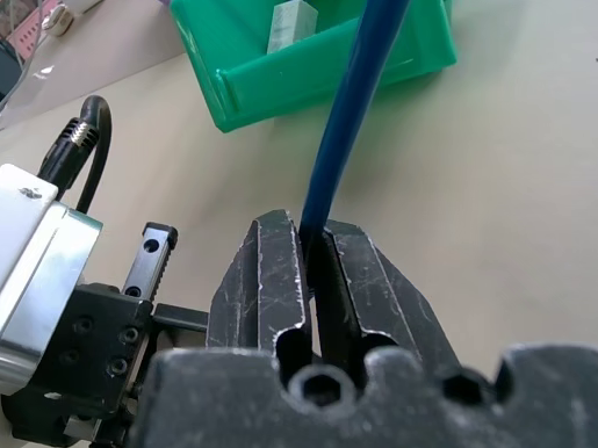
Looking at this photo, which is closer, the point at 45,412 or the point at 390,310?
the point at 390,310

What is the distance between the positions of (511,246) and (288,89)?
0.120m

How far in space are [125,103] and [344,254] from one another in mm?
359

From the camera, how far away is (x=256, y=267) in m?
0.077

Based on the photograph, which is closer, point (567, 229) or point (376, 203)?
point (567, 229)

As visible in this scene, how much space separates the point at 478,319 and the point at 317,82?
0.398 ft

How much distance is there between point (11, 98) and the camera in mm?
628

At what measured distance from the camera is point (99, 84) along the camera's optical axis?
44.6 cm

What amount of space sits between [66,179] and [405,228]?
0.124 metres

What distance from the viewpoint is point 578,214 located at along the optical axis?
0.151 m

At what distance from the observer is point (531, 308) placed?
0.146m

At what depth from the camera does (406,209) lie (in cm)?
18.9

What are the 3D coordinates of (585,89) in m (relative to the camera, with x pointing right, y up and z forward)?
(0.102, 0.048, 0.168)

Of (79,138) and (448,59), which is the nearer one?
(79,138)

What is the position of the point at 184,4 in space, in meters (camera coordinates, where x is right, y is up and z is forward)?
(-0.056, 0.108, 0.219)

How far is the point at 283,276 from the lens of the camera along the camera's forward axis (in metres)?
0.074

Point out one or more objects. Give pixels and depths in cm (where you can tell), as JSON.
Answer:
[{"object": "blue cable", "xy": [364, 94]}, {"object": "pale connector", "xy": [294, 27], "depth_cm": 25.0}]

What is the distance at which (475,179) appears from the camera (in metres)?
0.178
